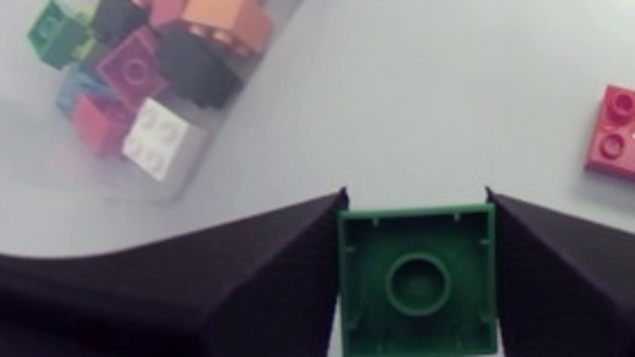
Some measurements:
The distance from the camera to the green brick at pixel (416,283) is 10.2 centimetres.
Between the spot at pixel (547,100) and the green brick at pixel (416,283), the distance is 13.2 centimetres.
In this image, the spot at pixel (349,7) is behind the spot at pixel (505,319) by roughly 14.8 centimetres.
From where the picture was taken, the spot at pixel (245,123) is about 25.2 centimetres away.
